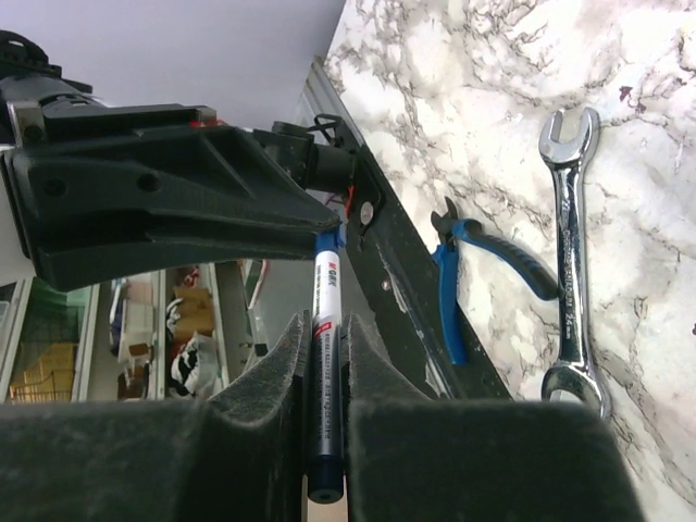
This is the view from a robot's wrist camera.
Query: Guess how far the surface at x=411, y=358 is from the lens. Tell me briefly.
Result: Roughly 45.2 centimetres.
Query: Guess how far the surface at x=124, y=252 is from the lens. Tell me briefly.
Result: Roughly 18.3 centimetres.
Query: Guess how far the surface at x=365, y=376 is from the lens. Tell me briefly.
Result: Roughly 8.9 centimetres.
